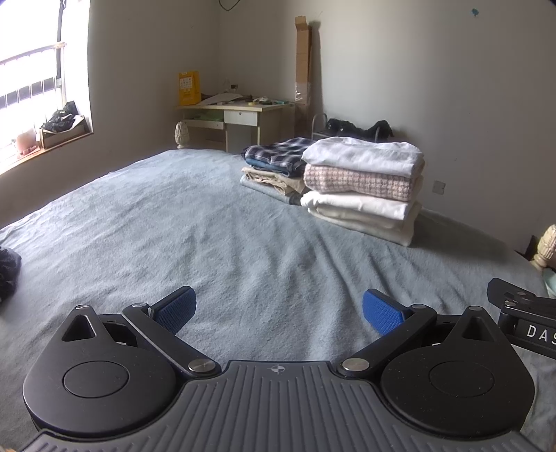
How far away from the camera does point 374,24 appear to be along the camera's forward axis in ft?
4.297

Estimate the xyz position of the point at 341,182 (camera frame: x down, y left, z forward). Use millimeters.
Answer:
(-111, -151, 617)

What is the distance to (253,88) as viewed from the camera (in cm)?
200.2

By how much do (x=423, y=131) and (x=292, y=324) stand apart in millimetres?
1678

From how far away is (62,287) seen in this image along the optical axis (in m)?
0.435

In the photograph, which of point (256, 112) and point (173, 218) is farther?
point (256, 112)

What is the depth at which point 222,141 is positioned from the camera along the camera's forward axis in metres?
1.930

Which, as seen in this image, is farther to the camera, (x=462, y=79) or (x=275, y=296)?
(x=462, y=79)

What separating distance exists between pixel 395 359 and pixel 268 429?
0.133 ft

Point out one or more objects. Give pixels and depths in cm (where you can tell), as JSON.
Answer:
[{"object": "bed", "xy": [209, 223], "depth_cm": 68.5}, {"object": "dark garment", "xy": [9, 271]}]

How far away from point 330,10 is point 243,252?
6.229 feet

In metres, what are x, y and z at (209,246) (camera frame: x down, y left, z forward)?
(0.044, 0.167, 0.604)

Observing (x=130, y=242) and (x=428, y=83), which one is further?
(x=428, y=83)

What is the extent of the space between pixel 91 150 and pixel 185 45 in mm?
1155

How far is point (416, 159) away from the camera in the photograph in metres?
0.567

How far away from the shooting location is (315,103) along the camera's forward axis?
1822mm

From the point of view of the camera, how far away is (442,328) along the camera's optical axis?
0.081 meters

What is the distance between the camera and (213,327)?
1.363 ft
